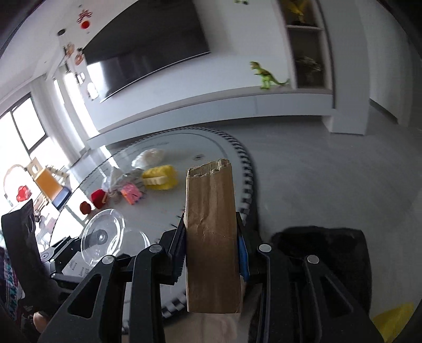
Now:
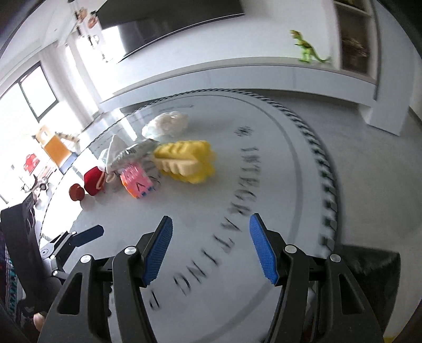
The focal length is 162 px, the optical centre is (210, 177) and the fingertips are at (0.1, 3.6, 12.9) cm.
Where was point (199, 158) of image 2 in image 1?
[167, 174]
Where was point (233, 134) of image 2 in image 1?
[191, 160]
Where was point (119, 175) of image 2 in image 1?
[119, 191]
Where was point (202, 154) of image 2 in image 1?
[168, 172]
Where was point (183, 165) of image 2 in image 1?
[159, 179]
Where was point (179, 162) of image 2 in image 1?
[157, 177]
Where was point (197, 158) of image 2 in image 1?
[166, 174]
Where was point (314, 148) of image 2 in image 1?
[244, 166]
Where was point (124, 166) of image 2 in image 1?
[122, 185]
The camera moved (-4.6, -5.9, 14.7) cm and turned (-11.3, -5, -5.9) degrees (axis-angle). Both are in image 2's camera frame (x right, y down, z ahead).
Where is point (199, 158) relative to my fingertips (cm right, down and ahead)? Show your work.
Match in image 1: (167, 174)
Lens distortion: small
Without the rotation = (167, 174) rotated by (11.3, 5, 5.9) degrees = (183, 138)
Disparity in y = 138 - 158 = -20 px
Pixels from centre = 138 - 177 = -39 px
Depth = (focal length · move down - pixels from centre · move ahead) / disparity = (162 · (-5.9) - (-39) · 14.7) / (-20) = (-955.8 - (-573.3)) / (-20) = -382.5 / (-20) = 19.1 cm
Right of the camera = (x - centre x) · depth / focal length = (199 - 210) · 19.1 / 162 = -1.3 cm
Down from the camera = (y - centre y) · depth / focal length = (158 - 177) · 19.1 / 162 = -2.2 cm
From the fingertips = (right, down, depth) - fingertips = (-1.3, -2.2, 19.1) - (0.1, 3.6, 12.9) = (-1.4, -5.8, 6.2) cm
Between the fingers? no
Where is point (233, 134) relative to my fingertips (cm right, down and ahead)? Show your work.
Match in image 1: (191, 160)
Lens distortion: small
Without the rotation = (191, 160) rotated by (11.3, 5, 5.9) degrees = (208, 126)
Disparity in x = 208 - 233 = -25 px
Pixels from centre = 208 - 210 = -2 px
Depth = (focal length · move right - pixels from centre · move ahead) / disparity = (162 · (-4.6) - (-2) · 14.7) / (-25) = (-745.2 - (-29.4)) / (-25) = -715.8 / (-25) = 28.6 cm
Right of the camera ≈ 4.2 cm
Down from the camera ≈ -7.8 cm
From the fingertips = (right, down, depth) - fingertips = (4.2, -7.8, 28.6) - (0.1, 3.6, 12.9) = (4.1, -11.4, 15.7) cm
Between the fingers? no
